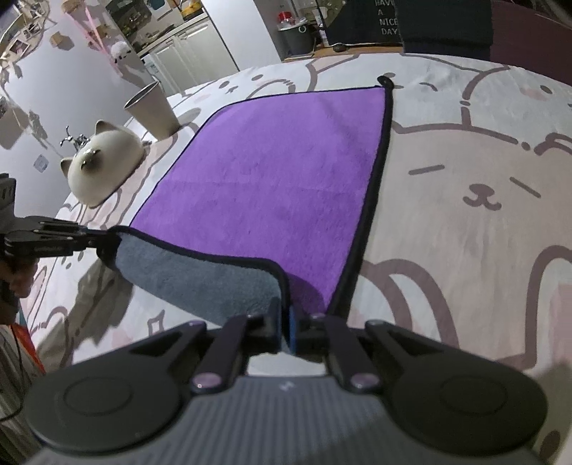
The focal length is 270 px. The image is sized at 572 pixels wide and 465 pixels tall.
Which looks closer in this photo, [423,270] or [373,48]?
[423,270]

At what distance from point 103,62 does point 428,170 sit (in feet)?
4.239

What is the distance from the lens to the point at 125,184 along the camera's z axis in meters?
0.423

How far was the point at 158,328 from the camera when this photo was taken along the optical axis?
227 mm

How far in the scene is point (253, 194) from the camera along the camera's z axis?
0.874 feet

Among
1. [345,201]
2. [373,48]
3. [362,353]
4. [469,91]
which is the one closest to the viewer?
[362,353]

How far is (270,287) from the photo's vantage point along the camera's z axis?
16.9cm

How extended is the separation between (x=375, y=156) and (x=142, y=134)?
557 mm

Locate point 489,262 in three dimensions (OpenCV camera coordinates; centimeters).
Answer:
(14.9, 1.3, 15.3)

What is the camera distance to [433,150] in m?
0.221

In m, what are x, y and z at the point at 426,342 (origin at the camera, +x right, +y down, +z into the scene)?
(0.043, 0.030, 0.070)

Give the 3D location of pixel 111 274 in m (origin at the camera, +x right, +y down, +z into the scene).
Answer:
(-0.230, 0.041, 0.297)

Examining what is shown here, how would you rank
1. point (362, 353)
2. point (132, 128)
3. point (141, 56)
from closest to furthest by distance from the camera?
point (362, 353) → point (132, 128) → point (141, 56)

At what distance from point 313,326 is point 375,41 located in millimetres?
2097

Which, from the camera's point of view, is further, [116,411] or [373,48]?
[373,48]

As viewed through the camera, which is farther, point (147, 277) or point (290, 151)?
point (290, 151)

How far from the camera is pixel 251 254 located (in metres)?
0.227

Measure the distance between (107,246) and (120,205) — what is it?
0.456ft

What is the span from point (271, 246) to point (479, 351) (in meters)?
0.181

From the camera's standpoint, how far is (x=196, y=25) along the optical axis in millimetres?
1617

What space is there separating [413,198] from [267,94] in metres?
0.316

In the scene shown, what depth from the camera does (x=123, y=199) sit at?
391 mm

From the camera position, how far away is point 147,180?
0.387 meters
